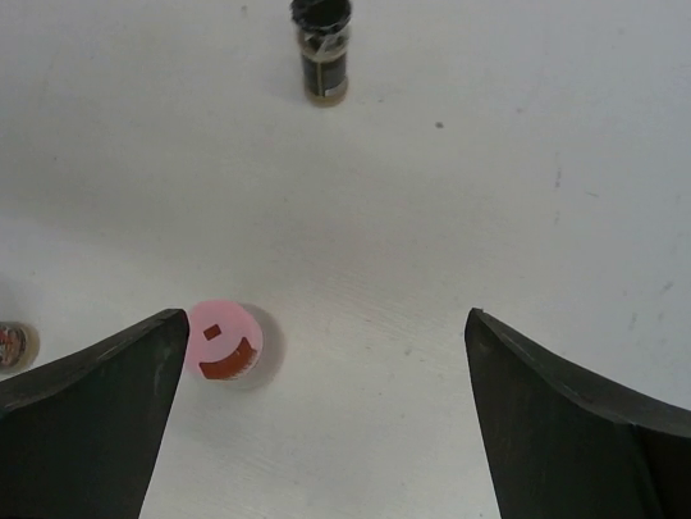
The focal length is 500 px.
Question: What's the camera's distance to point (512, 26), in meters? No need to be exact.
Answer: 0.46 meters

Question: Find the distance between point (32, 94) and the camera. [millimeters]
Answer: 434 millimeters

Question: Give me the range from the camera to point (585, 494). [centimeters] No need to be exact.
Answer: 8 centimeters

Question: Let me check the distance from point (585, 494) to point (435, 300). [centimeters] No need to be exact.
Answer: 33 centimeters

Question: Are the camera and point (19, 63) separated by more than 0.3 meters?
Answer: yes

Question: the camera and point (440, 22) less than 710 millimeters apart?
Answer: yes

